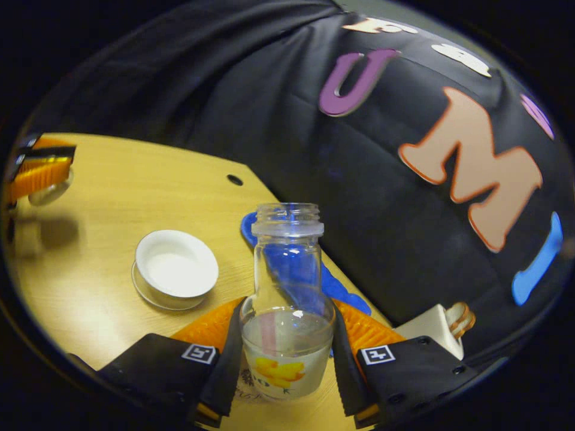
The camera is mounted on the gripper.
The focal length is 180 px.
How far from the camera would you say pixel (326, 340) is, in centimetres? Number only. 8
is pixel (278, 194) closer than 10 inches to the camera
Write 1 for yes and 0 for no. 0
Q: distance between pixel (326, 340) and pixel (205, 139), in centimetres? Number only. 83
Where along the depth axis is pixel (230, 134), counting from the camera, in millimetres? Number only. 609
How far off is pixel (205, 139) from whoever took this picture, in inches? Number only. 26
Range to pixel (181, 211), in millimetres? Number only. 317
